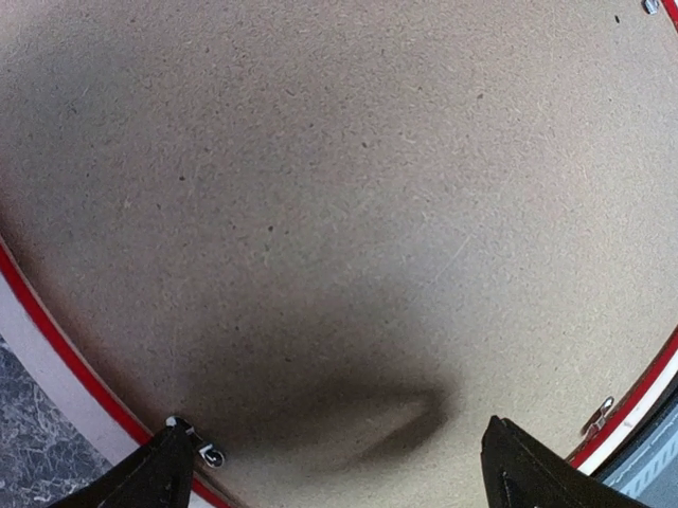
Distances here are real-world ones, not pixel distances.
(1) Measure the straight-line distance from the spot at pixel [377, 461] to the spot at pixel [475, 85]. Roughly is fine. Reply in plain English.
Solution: The distance separating the spot at pixel [377, 461] and the spot at pixel [475, 85] is roughly 0.12m.
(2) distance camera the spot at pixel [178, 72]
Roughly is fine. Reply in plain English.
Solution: Looking through the camera, the spot at pixel [178, 72] is about 0.08m away.
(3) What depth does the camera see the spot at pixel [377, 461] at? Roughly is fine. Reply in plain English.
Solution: From where the picture was taken, the spot at pixel [377, 461] is about 0.11m away.
